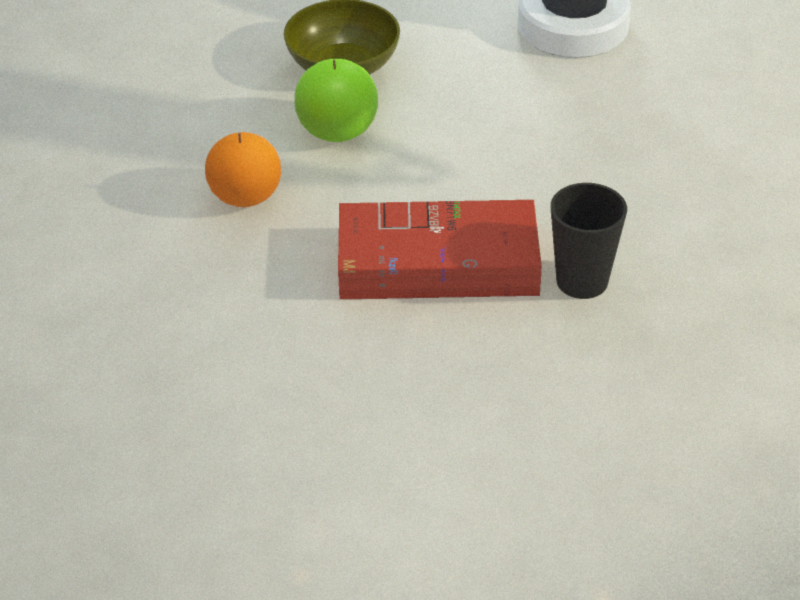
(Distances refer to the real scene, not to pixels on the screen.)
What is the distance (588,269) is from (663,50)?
40.1cm

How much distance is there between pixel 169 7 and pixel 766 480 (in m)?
0.871

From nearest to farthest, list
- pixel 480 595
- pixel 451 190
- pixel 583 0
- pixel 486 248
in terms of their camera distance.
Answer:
1. pixel 480 595
2. pixel 486 248
3. pixel 451 190
4. pixel 583 0

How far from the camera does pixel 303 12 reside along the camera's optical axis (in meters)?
1.702

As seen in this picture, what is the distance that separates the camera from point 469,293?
4.722 ft

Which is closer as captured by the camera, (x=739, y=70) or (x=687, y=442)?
(x=687, y=442)

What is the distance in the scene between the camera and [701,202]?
1.533 metres

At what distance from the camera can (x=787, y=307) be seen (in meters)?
1.429

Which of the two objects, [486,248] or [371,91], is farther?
[371,91]

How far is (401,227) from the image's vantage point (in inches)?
57.36

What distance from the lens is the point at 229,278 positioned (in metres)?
1.465

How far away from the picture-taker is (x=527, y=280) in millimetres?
1429

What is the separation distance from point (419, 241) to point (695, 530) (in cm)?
36.6

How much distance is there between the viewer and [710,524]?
49.45 inches

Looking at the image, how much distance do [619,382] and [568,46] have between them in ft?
1.529

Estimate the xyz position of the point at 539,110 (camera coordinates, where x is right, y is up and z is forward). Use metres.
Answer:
(0.141, 0.192, 1.639)

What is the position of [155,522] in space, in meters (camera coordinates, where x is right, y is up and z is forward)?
(-0.191, -0.174, 1.265)

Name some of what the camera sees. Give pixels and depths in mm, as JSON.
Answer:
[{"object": "cup", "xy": [581, 248], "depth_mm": 1389}]
